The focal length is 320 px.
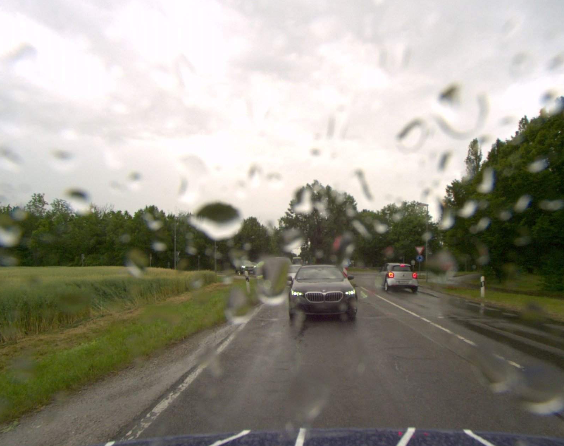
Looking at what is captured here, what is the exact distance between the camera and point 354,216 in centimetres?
4397

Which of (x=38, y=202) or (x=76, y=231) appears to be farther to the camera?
(x=38, y=202)

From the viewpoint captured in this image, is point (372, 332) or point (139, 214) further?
point (139, 214)

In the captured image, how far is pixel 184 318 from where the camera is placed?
9061 mm

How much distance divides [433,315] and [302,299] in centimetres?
432

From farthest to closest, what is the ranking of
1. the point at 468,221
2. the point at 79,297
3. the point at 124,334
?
the point at 468,221 → the point at 79,297 → the point at 124,334

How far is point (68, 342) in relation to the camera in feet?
24.3

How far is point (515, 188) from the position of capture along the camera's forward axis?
669 inches

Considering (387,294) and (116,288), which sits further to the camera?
(387,294)

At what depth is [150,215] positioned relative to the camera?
60493mm

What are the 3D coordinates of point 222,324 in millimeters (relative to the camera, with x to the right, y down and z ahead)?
(-1570, 2748, 8462)

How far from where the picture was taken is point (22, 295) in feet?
29.1

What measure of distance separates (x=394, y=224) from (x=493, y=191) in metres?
47.7

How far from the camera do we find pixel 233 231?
208 feet

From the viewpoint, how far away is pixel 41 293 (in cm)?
943

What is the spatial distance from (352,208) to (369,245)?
2023 cm

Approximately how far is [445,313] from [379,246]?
55219 mm

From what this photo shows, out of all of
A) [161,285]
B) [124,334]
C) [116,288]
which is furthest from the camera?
[161,285]

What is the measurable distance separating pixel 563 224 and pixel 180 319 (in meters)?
17.6

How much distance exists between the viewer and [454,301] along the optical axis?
42.5ft

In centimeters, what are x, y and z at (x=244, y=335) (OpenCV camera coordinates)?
(-87, 264, 731)

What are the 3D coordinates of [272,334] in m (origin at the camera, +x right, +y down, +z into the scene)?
(-0.19, 2.63, 7.31)

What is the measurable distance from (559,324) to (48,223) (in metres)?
74.5
